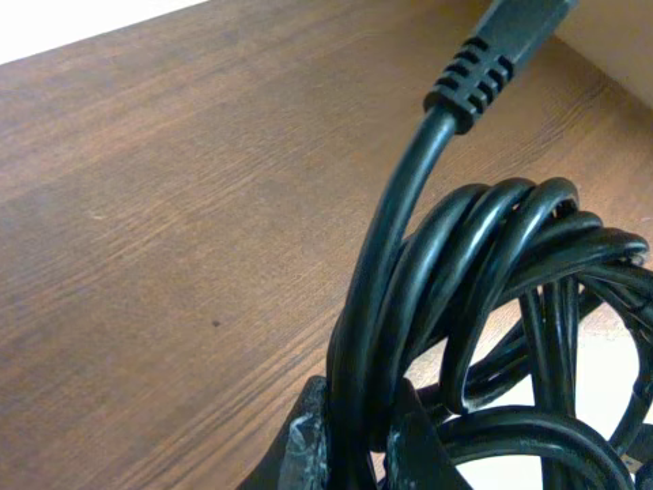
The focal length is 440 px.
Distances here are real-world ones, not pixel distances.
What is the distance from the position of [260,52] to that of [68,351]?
14.89 inches

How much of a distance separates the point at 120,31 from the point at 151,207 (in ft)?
0.773

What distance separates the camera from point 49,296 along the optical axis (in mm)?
352

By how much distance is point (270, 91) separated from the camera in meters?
0.501

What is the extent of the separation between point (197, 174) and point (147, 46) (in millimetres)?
182

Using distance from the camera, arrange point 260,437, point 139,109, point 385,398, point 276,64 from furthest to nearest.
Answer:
point 276,64
point 139,109
point 260,437
point 385,398

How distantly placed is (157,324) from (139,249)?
0.226 feet

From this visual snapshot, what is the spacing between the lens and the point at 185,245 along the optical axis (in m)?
0.392

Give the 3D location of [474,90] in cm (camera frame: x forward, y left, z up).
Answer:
(8.4, -2.9, 3.0)

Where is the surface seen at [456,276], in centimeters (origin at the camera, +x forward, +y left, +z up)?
(8.9, -2.7, -0.7)

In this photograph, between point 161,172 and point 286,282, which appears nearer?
point 286,282

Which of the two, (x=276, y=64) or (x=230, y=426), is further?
(x=276, y=64)

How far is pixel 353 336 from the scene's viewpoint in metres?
0.082

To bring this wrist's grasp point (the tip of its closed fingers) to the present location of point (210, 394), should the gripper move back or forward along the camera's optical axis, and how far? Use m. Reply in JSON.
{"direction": "forward", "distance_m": 0.240}

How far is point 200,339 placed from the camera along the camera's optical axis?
0.354 m

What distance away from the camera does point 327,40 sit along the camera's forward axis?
0.565 meters

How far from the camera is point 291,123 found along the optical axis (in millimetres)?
483

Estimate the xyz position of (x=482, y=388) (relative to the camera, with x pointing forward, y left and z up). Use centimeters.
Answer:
(12.3, -4.5, -4.1)

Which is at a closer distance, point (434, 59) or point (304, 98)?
point (304, 98)

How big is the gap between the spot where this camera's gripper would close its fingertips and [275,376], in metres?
0.267

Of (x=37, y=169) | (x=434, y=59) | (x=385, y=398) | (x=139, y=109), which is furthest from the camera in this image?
(x=434, y=59)

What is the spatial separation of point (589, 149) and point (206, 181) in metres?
0.485

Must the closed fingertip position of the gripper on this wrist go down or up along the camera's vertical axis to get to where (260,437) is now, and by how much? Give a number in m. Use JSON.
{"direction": "down", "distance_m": 0.106}

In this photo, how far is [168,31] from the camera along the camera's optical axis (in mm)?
518

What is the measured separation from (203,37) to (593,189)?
504mm

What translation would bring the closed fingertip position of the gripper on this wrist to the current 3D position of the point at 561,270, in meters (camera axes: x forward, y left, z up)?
(0.005, -0.048, 0.028)

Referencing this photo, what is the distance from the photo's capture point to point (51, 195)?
39.4 cm
